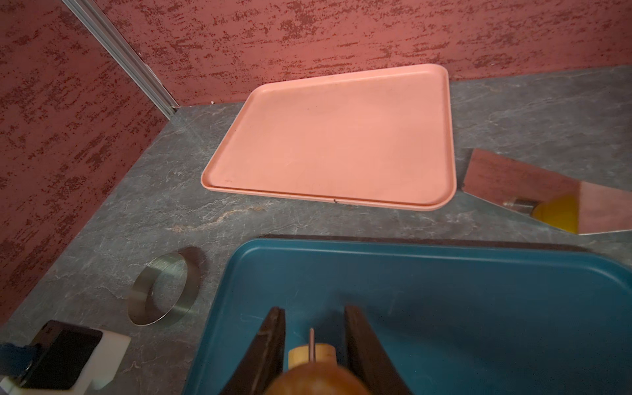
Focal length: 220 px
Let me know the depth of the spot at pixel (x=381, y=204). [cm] Approximately 26.3 centimeters
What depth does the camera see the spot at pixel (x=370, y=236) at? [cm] Approximately 25.9 centimeters
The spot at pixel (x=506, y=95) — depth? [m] Approximately 0.314 meters
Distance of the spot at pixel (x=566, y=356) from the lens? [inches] Approximately 6.5 inches
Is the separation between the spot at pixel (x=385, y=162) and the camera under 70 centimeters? Yes
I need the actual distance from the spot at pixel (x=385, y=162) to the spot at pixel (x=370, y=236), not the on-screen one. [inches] Approximately 4.1 inches
